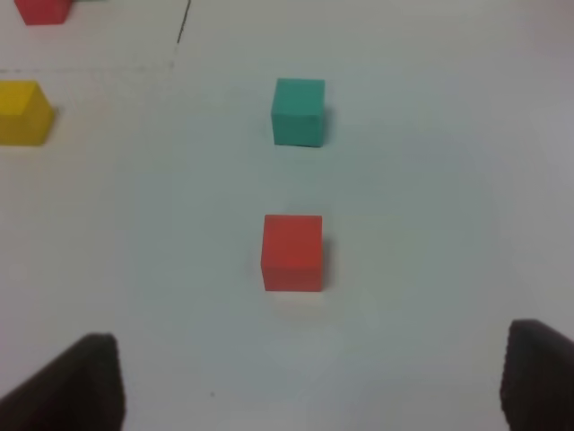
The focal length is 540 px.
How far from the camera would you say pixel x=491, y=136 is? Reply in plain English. The distance between the lens and pixel x=491, y=136 is 18.1 inches.
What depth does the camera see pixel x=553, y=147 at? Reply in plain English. The distance between the camera and pixel x=553, y=147 comes out to 17.7 inches.
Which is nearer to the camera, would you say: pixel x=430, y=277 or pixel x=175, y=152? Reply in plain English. Comparing pixel x=430, y=277 with pixel x=175, y=152, the nearer to the camera is pixel x=430, y=277.
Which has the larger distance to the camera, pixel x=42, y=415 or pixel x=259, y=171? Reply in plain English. When pixel x=42, y=415 and pixel x=259, y=171 are compared by camera distance, the farther is pixel x=259, y=171.
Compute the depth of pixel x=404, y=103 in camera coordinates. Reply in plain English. As far as I can tell, pixel x=404, y=103 is 19.2 inches from the camera.
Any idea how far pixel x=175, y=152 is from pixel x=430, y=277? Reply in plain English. Straight-line distance, pixel x=175, y=152 to pixel x=430, y=277: 9.2 inches.
